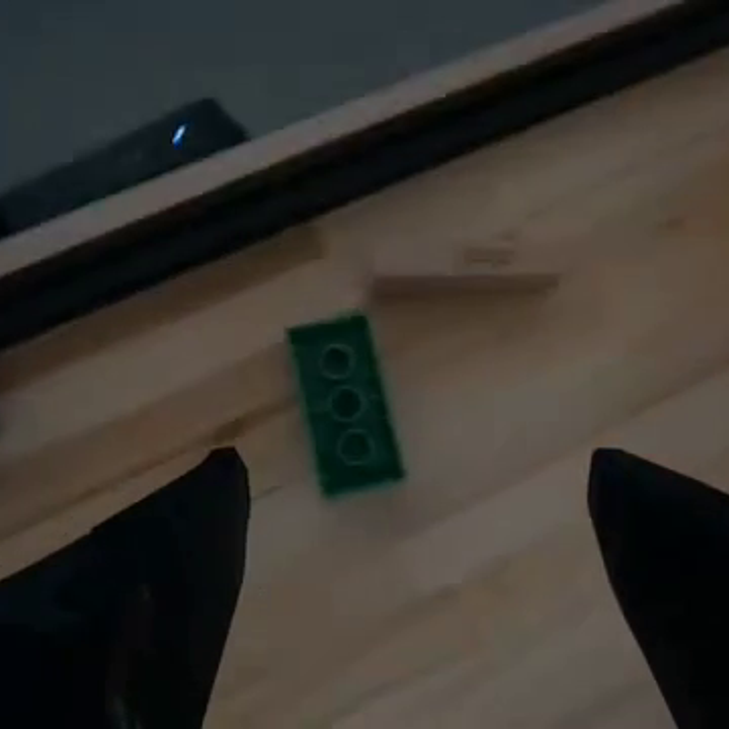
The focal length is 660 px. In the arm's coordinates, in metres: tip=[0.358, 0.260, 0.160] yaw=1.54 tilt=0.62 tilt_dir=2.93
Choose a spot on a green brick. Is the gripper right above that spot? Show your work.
Green brick: pixel (335, 355)
Going straight down, the gripper lands at: (348, 518)
Error right in the picture ≈ -0.008 m
Error up in the picture ≈ 0.059 m
Picture right, in the arm's axes = (cos(yaw), sin(yaw)) = (cos(1.54), sin(1.54)) = (0.031, 1.000)
Picture up, in the arm's axes = (-sin(yaw), cos(yaw)) = (-1.000, 0.031)
Move = error right · picture right + error up · picture up = -0.008 · (0.031, 1.000) + 0.059 · (-1.000, 0.031) = (-0.059, -0.006) m
Goal = tip + move = (0.358, 0.260) + (-0.059, -0.006) = (0.299, 0.254) m
Length of the move = √((-0.059)² + (-0.006)²) = 0.059 m
Lined up (within 0.02 m)? 0.059 ≥ 0.02, so no
